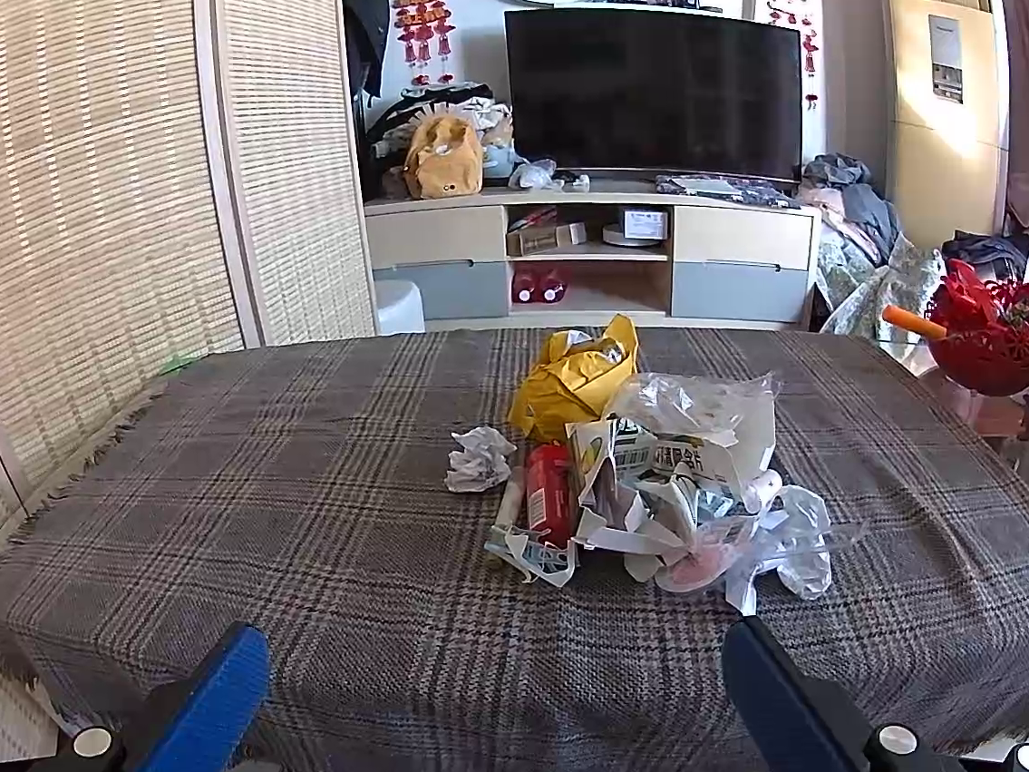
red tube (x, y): (548, 495)
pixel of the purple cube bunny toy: not in the image
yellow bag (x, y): (571, 382)
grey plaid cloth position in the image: (281, 518)
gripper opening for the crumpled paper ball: 5 cm
